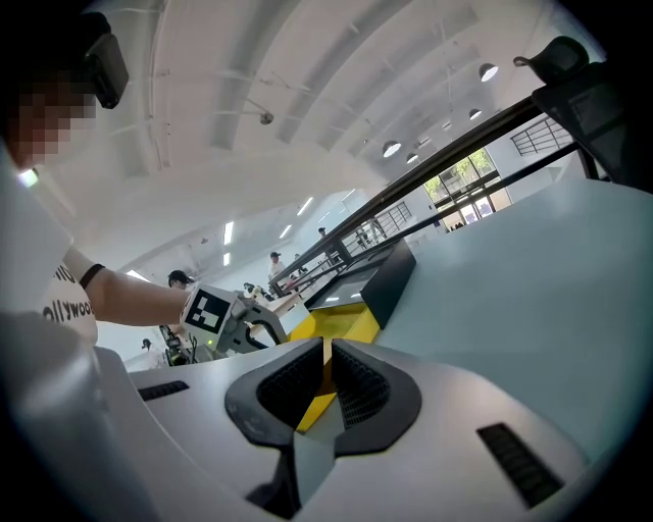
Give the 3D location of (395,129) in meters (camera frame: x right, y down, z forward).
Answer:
(2.220, -4.300, 3.923)

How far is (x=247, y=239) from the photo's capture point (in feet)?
16.14

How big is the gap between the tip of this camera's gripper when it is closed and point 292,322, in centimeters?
53.5

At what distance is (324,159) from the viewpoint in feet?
12.64

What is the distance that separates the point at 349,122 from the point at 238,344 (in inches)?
193.16

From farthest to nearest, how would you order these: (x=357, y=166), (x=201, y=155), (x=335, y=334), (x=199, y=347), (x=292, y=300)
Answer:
(x=357, y=166) > (x=201, y=155) > (x=292, y=300) > (x=335, y=334) > (x=199, y=347)

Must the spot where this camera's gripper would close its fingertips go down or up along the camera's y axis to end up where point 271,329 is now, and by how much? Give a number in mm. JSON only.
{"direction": "down", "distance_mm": 72}

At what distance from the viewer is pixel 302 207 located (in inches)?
218.55

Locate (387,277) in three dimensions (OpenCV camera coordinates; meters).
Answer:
(0.114, 0.033, 0.284)

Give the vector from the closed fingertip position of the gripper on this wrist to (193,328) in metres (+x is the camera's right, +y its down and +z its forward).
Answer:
(-0.175, 0.040, 0.052)

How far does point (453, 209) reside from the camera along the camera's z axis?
53.8cm

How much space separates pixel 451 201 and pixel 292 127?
688.3cm

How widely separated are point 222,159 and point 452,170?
786.4 cm

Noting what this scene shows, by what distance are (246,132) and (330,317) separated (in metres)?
3.39

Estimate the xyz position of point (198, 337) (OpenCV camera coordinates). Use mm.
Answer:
(-178, 107, 162)

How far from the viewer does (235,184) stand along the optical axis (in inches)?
84.02

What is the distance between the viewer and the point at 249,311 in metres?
0.23

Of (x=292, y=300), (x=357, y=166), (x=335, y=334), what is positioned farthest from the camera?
(x=357, y=166)

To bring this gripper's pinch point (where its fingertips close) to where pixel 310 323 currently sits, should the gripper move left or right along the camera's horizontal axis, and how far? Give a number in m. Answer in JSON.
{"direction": "left", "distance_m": 0.035}

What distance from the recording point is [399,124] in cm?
372.0

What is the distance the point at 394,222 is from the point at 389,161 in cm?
264.3

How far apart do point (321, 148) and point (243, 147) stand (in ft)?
7.86

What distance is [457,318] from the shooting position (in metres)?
0.16

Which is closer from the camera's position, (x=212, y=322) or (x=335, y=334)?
(x=212, y=322)

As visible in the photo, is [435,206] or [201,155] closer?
[201,155]

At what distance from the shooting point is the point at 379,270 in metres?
0.27
